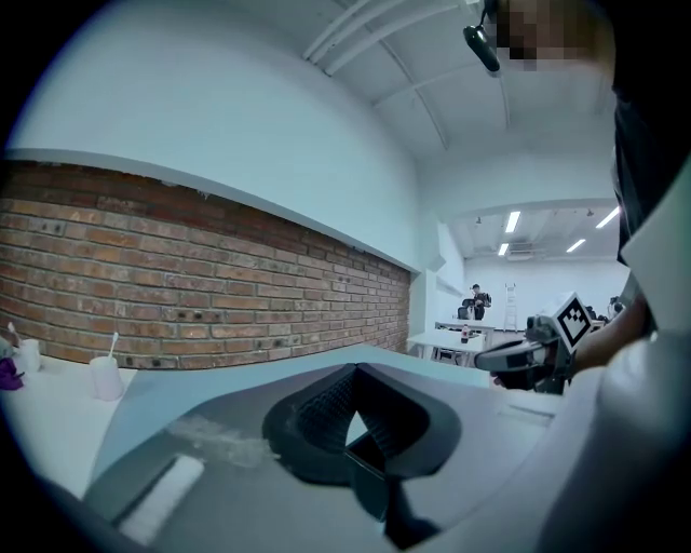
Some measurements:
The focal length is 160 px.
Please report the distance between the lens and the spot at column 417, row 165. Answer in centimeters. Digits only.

183.5

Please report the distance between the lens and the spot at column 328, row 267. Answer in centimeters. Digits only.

92.0

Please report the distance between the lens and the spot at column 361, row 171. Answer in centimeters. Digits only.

96.2

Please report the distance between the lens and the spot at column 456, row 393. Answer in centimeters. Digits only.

6.5

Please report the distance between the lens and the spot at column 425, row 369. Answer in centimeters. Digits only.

63.8

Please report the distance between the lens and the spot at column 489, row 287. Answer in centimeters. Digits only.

418.2

